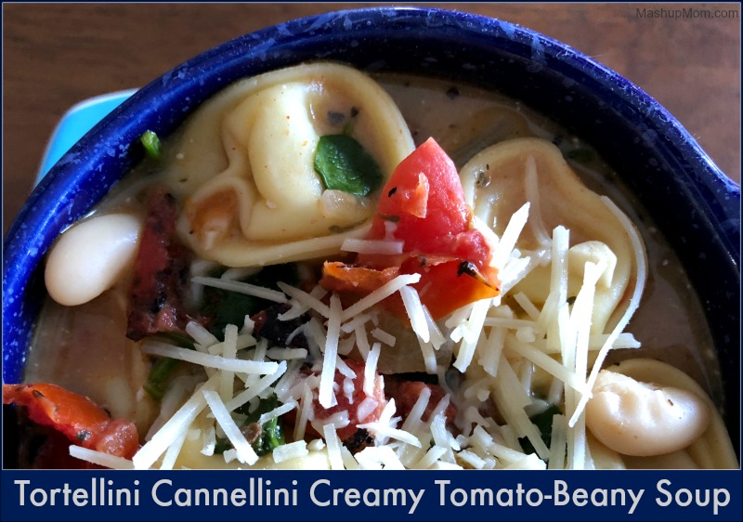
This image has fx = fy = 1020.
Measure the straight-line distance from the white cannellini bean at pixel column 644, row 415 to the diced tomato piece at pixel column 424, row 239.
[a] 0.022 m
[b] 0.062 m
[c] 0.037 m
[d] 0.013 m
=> c
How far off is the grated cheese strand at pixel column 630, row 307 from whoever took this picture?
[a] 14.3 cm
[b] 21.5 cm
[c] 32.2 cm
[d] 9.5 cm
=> a
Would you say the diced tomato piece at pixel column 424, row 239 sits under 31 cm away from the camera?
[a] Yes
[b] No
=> a
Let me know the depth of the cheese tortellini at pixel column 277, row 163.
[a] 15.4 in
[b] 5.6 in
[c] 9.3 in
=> b
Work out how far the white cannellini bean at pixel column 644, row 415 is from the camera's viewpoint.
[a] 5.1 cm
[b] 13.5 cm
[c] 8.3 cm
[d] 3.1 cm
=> b
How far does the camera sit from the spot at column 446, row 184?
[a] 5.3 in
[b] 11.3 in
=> a
